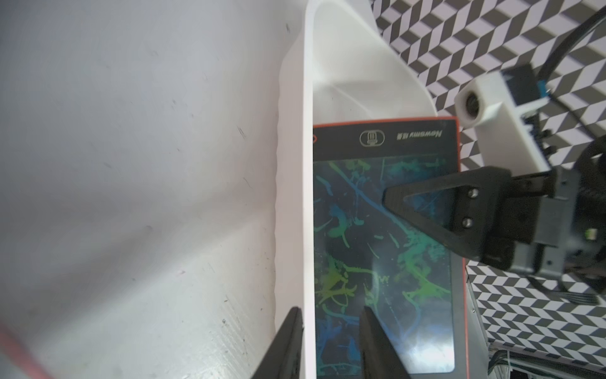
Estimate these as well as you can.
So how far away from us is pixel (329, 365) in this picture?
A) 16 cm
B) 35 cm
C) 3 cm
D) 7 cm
A
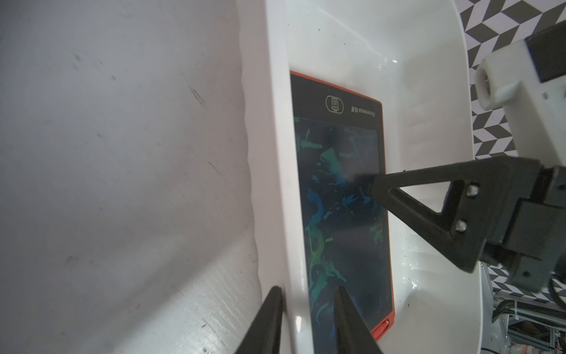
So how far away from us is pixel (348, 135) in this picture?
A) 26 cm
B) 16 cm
B
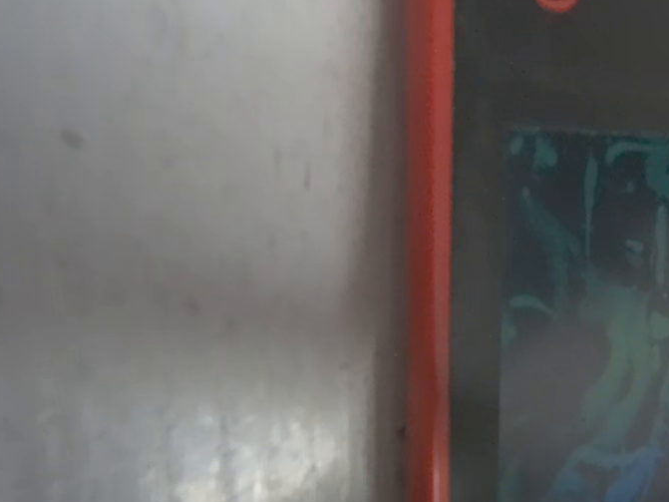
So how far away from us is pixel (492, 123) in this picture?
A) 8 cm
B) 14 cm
A
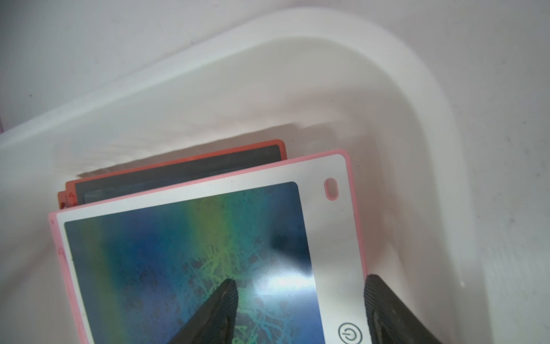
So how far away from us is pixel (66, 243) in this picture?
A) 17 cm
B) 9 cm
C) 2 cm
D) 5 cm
A
